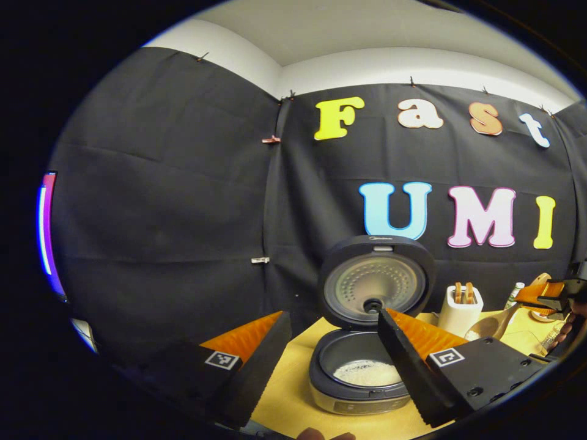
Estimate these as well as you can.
From the surface at (308,350) to the surface at (387,245) it is 452 mm.
distance from the surface at (332,207) to the surface at (332,280) is roughly 635 mm
The surface at (308,186) is at a depth of 997 mm.
Along the camera's viewing axis, the surface at (322,190) is 976 mm out.
The distance separating the surface at (339,264) and the surface at (322,190) is roughly 693 mm.
The range from the camera to the surface at (332,207) is 949 mm.
